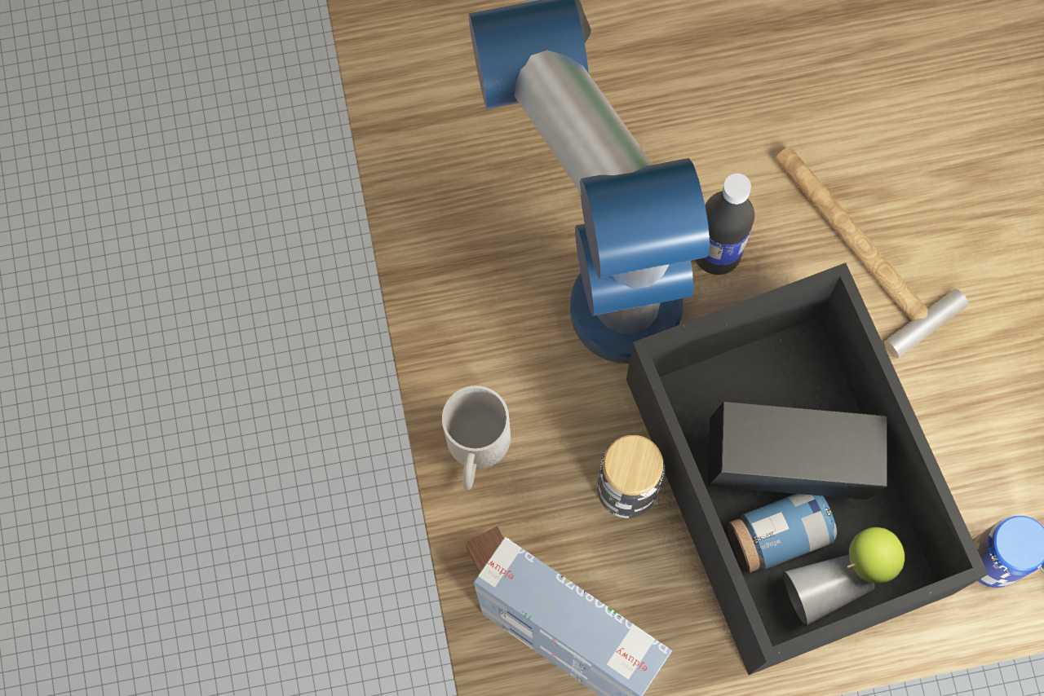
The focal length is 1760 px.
In this photo, of the mug @ (x=476, y=429) and the box @ (x=567, y=624), the more distant one is the mug.
In this photo, of the bottle @ (x=728, y=225) and the surface at (x=341, y=109), the more distant one is the surface at (x=341, y=109).
In this photo, of the surface at (x=546, y=596) and the surface at (x=837, y=613), the more distant one is the surface at (x=837, y=613).
In this photo, of the surface at (x=256, y=86) and the surface at (x=766, y=388), the more distant one is the surface at (x=256, y=86).
In this photo, of the surface at (x=410, y=477) and the surface at (x=1010, y=150), the more distant one is the surface at (x=410, y=477).
